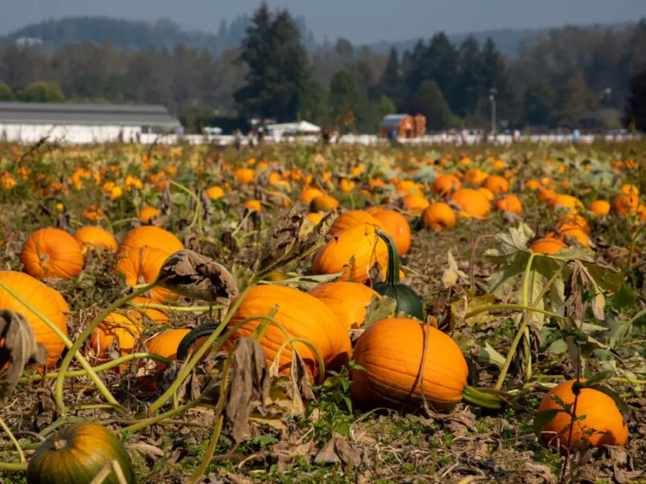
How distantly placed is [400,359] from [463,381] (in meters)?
0.27

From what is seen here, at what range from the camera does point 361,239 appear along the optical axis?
193 inches

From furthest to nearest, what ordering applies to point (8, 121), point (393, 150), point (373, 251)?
point (8, 121) > point (393, 150) > point (373, 251)

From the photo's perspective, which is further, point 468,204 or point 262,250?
point 468,204

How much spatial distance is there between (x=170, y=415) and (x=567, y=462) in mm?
1288

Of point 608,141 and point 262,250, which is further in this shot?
point 608,141

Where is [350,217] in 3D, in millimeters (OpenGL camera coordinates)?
(174, 152, -5379)

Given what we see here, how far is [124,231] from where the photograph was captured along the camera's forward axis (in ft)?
23.4

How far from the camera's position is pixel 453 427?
3073mm

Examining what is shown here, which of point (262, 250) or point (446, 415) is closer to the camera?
point (262, 250)

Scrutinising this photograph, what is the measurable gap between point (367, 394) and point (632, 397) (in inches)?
46.5

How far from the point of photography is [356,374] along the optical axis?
10.5ft

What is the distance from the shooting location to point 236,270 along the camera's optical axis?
336 cm

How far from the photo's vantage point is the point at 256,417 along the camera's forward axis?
281cm

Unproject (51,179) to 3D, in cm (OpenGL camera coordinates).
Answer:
(-290, 67, -924)

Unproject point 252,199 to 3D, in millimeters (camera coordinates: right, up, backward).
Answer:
(-769, 458, -9374)

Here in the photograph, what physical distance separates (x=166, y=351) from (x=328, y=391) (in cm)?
66

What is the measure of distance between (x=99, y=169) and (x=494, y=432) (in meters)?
8.33

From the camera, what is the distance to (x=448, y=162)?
1365cm

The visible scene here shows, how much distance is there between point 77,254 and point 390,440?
9.46ft

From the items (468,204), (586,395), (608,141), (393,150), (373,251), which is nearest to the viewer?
(586,395)

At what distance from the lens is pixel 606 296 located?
453 cm

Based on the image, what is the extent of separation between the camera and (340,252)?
487cm
